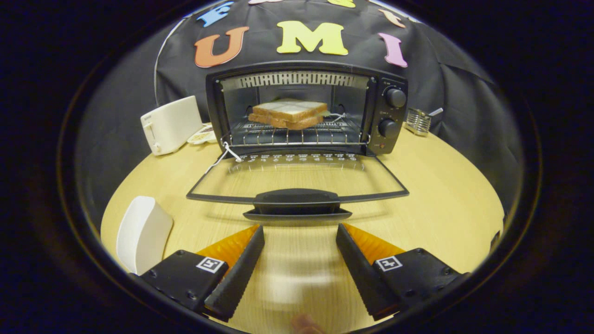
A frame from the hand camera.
Between the sandwich located at (288,114) and the toaster oven located at (385,111), how far is it?
a) 5.4 centimetres
b) 9.2 centimetres
c) 26.5 centimetres
d) 15.6 centimetres
Answer:
d) 15.6 centimetres
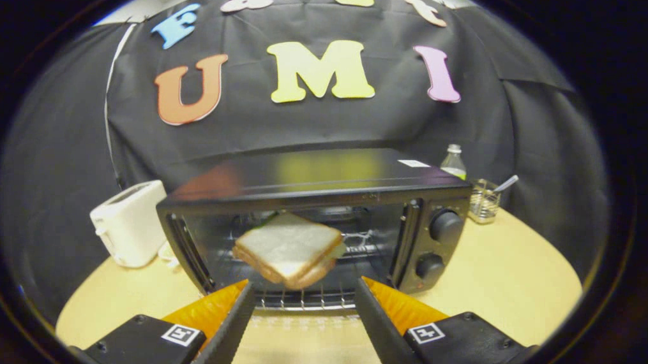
Between the bottle located at (453,162) and the point at (311,87), how far is it?
a) 101.7 centimetres
b) 49.6 centimetres
Answer:
b) 49.6 centimetres
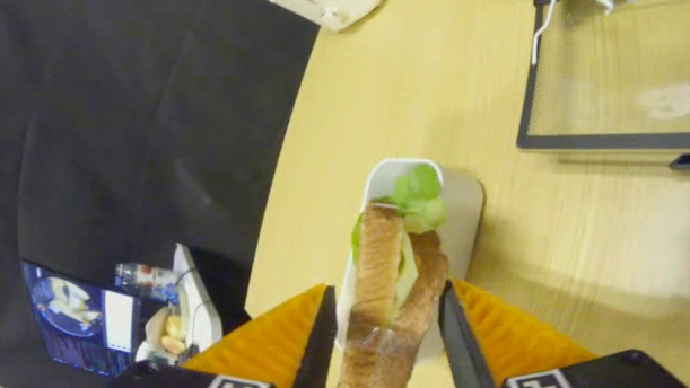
Between the point at (289,259) and the white plate located at (462,204), how far is it?
a) 7.5 centimetres
b) 14.1 centimetres
c) 26.2 centimetres
Answer:
c) 26.2 centimetres
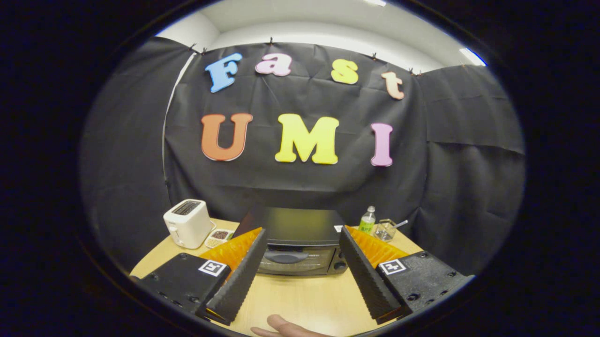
Between the small green-labelled bottle located at (367,221) and the point at (247,126), how far is it?
a) 124.6 centimetres
b) 79.4 centimetres
Answer:
b) 79.4 centimetres
